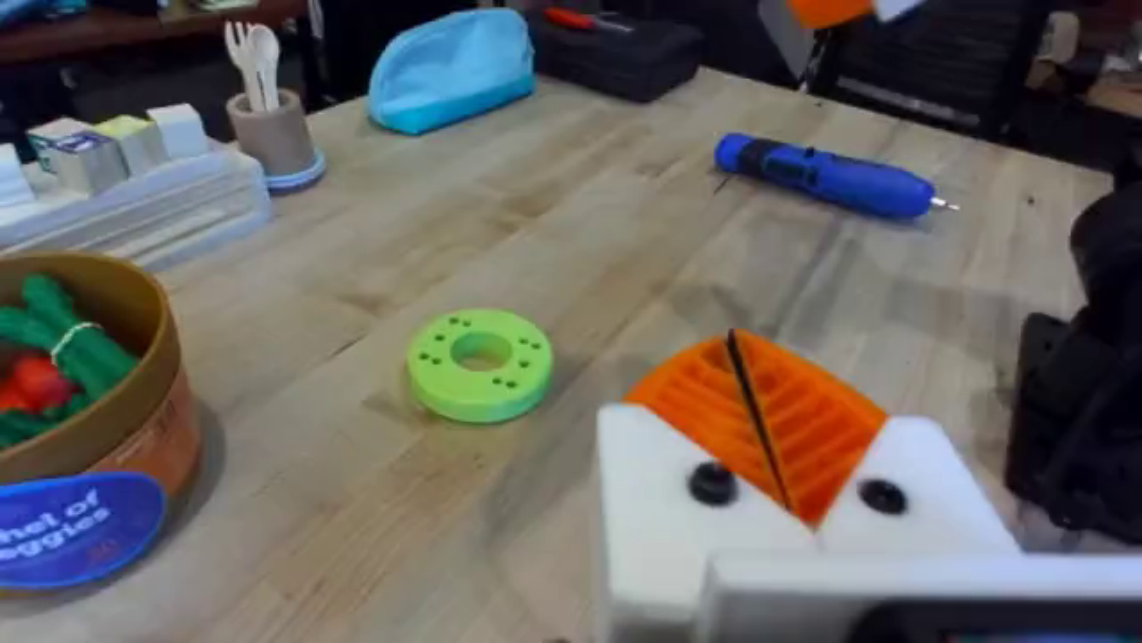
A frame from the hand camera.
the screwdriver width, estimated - 4.4 centimeters
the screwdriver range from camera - 61.5 centimeters
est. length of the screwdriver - 24.5 centimeters
